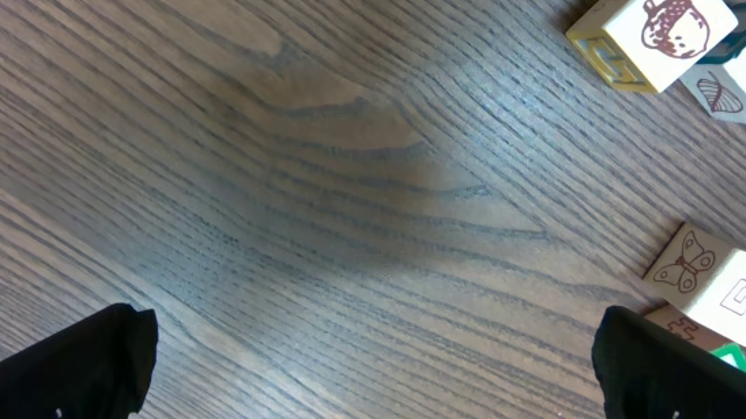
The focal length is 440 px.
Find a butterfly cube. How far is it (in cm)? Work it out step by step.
Pixel: (724, 287)
Edge pixels: (700, 323), (739, 249)
Span in pixels = sqrt((739 - 700)**2 + (323 - 249)**2) = 84 px
Real span ~ 3.0 cm
Depth = focal length * real span / span in pixels = 440 * 3.0 / 84 = 15.7 cm
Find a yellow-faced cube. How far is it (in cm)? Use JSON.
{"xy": [660, 19], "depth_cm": 13.8}
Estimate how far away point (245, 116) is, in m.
0.18
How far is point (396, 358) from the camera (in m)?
0.20
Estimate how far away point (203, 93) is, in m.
0.18
